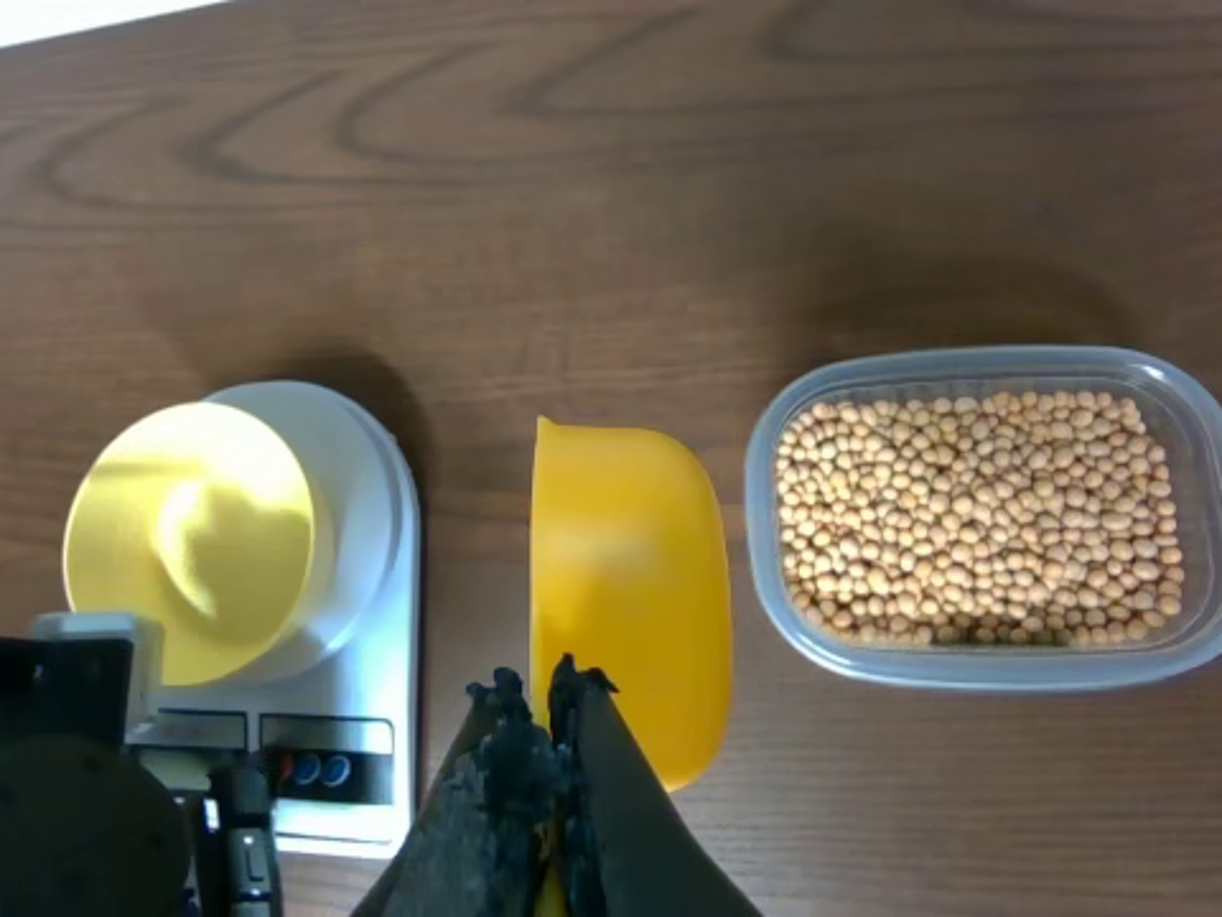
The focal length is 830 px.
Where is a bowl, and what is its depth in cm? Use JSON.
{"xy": [978, 370], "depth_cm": 30.4}
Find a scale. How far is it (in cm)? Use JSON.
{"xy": [324, 711], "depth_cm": 38.1}
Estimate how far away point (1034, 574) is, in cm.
30.2
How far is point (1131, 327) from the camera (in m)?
0.360
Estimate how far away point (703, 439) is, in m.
0.390
